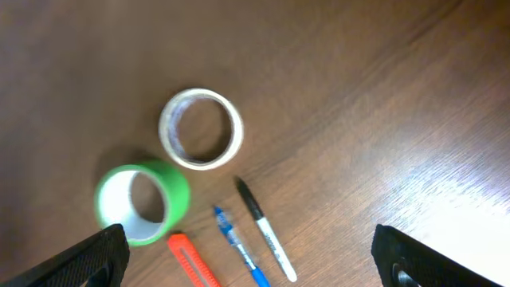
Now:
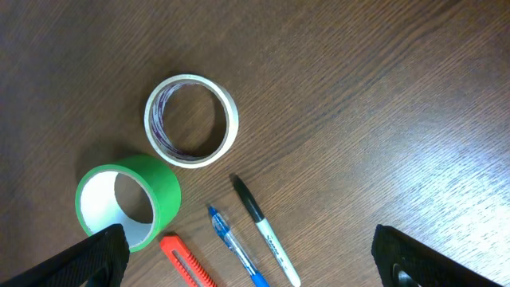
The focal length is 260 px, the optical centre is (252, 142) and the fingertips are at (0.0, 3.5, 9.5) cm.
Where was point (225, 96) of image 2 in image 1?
[232, 109]
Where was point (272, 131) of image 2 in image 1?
[271, 139]
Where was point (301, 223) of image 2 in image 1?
[297, 222]
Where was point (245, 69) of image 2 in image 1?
[248, 86]
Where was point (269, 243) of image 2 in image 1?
[268, 239]
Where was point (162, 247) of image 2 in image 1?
[170, 245]
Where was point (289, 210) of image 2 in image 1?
[286, 210]
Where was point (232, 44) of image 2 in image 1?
[238, 65]
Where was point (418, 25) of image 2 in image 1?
[393, 53]
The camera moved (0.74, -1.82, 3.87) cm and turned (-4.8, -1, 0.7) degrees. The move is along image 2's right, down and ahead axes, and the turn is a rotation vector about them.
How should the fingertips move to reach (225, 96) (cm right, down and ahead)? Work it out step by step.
In image 1: (232, 109)
Lens distortion: small
Corrected for the turn = (232, 109) rotated by (4.8, 1, -0.7) degrees = (236, 87)
Shift in x = 236 − 225 = 11 px
Pixels from centre = 236 − 252 = -16 px
Depth = (focal length × move right − pixels from centre × move ahead) / shift = (260 × 0.74 − (-16) × 3.87) / 11 = (192.4 − (-61.92)) / 11 = 254.32 / 11 = 23.1 cm
Right of the camera = (x − centre x) × depth / focal length = (225 − 252) × 23.1 / 260 = -2.4 cm
Down from the camera = (y − centre y) × depth / focal length = (96 − 142) × 23.1 / 260 = -4.1 cm
From the fingertips = (right, down, depth) − fingertips = (-2.4, -4.1, 23.1) − (0.0, 3.5, 9.5) = (-2.4, -7.6, 13.6) cm
Between the fingers? no
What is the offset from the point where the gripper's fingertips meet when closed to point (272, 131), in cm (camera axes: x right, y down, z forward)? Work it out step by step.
In image 1: (271, 139)
Lens distortion: small
Corrected for the turn = (271, 139) rotated by (4.8, 1, -0.7) degrees = (275, 117)
Shift in y = 117 − 131 = -14 px
Pixels from centre = 117 − 142 = -25 px
Depth = (focal length × move down − pixels from centre × move ahead) / shift = (260 × (-1.82) − (-25) × 3.87) / (-14) = (-473.2 − (-96.75)) / (-14) = -376.45 / (-14) = 26.9 cm
Right of the camera = (x − centre x) × depth / focal length = (272 − 252) × 26.9 / 260 = 2.1 cm
Down from the camera = (y − centre y) × depth / focal length = (131 − 142) × 26.9 / 260 = -1.1 cm
From the fingertips = (right, down, depth) − fingertips = (2.1, -1.1, 26.9) − (0.0, 3.5, 9.5) = (2.1, -4.6, 17.4) cm
Between the fingers? no
